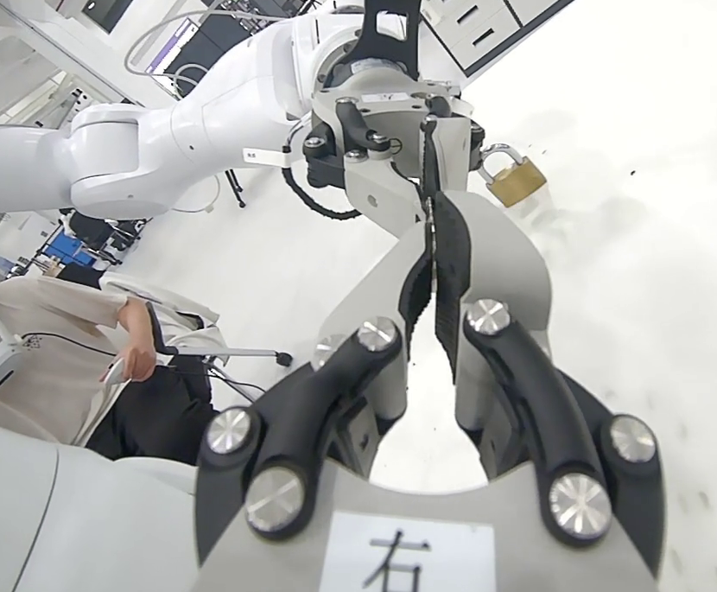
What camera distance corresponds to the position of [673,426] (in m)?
0.197

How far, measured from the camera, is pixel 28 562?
1.124ft

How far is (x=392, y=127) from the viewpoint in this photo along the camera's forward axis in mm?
188

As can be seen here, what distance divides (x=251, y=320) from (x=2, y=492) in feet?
7.549

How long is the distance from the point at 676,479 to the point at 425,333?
208 mm

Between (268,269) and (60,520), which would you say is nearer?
(60,520)

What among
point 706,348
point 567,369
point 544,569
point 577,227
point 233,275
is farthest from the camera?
point 233,275

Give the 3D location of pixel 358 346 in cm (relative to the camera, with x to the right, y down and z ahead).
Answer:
(0.1, 1.0, 8.7)

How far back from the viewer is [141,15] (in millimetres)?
5278

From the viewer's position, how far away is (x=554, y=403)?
0.233 ft

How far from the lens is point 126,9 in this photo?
5.214 m

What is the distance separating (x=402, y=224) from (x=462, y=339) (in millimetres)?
73

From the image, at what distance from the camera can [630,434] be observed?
0.231 ft

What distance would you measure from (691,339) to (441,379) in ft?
0.569

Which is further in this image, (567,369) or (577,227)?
(577,227)

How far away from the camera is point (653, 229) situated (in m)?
0.246

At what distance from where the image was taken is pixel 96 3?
5033 millimetres

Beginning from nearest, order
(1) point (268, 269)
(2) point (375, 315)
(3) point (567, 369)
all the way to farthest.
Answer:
(2) point (375, 315) < (3) point (567, 369) < (1) point (268, 269)

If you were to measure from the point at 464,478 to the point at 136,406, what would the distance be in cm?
118.0

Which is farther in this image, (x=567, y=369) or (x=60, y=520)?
(x=60, y=520)

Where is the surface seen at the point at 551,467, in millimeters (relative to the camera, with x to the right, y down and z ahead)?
(30, 26, 64)

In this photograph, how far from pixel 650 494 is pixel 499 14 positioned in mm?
2197

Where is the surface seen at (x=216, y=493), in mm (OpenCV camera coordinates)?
(-22, 31, 73)
